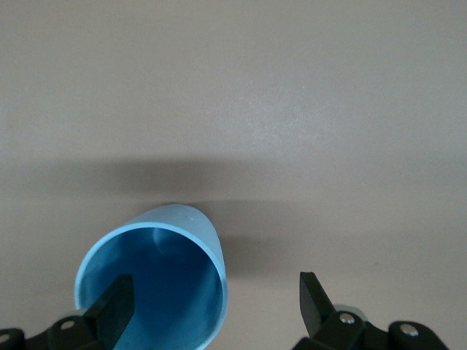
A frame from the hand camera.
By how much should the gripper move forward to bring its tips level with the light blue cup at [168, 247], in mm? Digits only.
72
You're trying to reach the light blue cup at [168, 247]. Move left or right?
left
